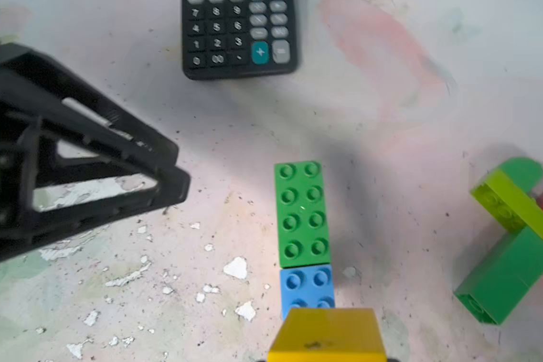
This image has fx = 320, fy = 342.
> Which side of the frame, right or left, would you cut away to lose the yellow brick at pixel (325, 357) while keeping the calculator at pixel (239, 35)?
[a] left
[b] right
[b]
> If the items were listed from top to bottom as they appear in the image, would the yellow brick at pixel (325, 357) come after the green brick at pixel (300, 182)?
[a] no
[b] yes
[b]
> To swap the places of the calculator at pixel (239, 35) and the yellow brick at pixel (325, 357), which way in the image must the yellow brick at pixel (325, 357) move, left or right?
[a] right
[b] left
[b]
> With two side-by-side cameras at this spot, which would have the smaller pixel offset between views: the yellow brick at pixel (325, 357) or the green brick at pixel (300, 182)?
[a] the yellow brick
[b] the green brick
[b]
